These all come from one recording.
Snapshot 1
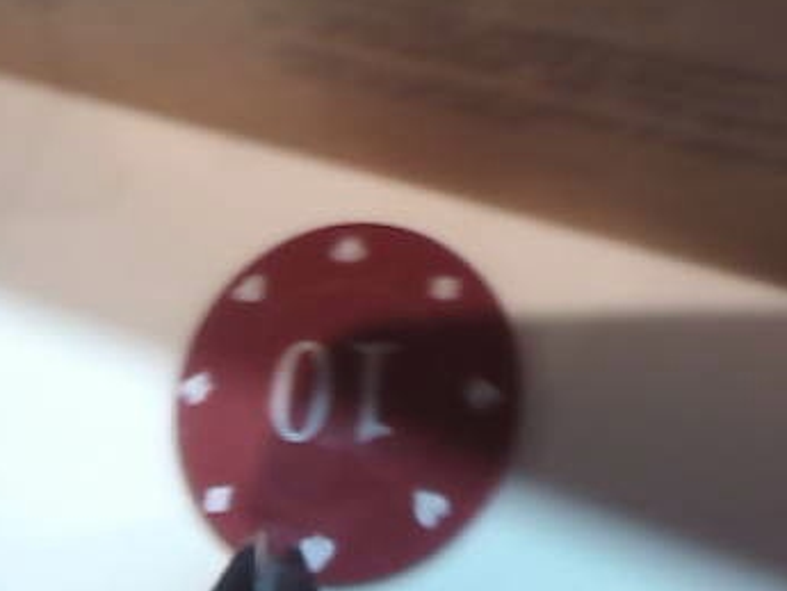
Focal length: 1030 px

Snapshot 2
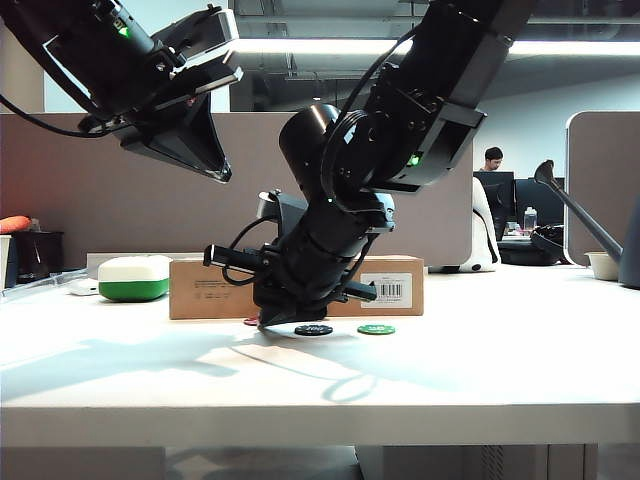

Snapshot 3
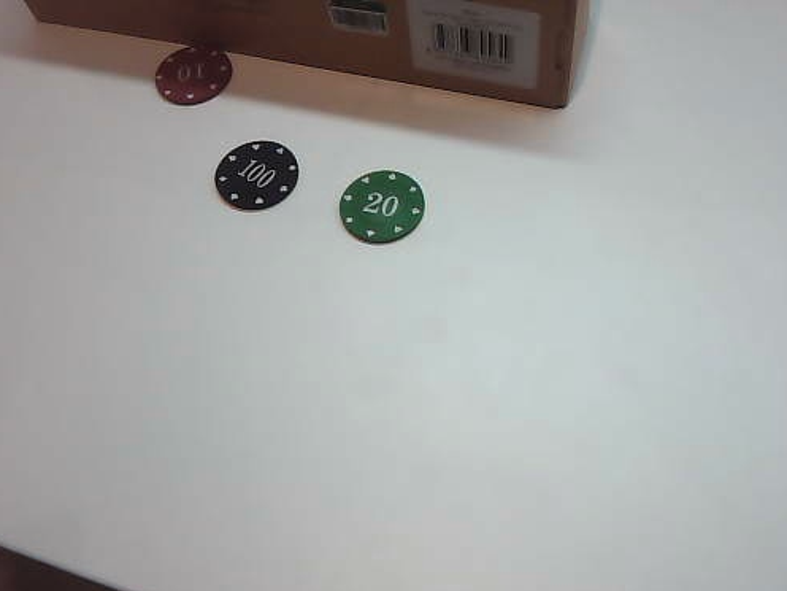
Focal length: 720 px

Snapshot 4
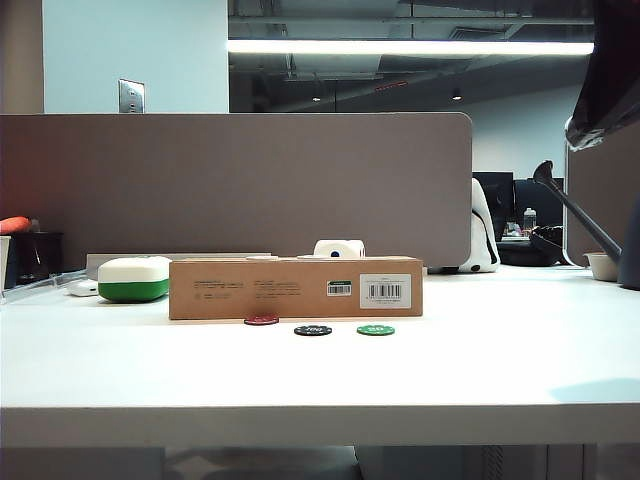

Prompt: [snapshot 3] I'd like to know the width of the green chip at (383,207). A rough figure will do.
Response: 4 cm

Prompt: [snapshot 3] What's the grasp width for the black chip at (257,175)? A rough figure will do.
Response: 4 cm

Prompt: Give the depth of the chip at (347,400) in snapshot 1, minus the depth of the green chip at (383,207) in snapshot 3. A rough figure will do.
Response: -21 cm

